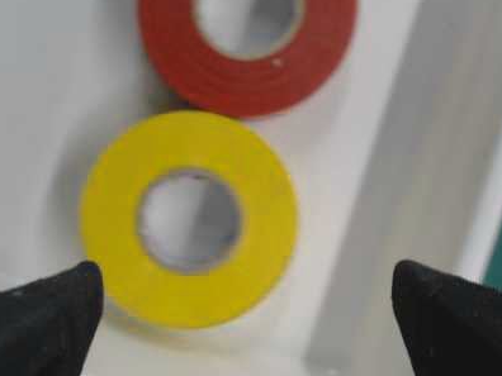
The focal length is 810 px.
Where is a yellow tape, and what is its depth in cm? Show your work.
Location: (164, 144)
Edge pixels: (142, 123), (237, 315)
Apparent size = sqrt((237 - 142)^2 + (315 - 123)^2) = 214 px
Actual size: about 7.2 cm
Depth = focal length * actual size / apparent size = 810 * 7.2 / 214 = 27.3 cm
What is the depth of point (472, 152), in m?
0.27
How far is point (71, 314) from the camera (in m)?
0.14
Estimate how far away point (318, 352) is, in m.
0.30
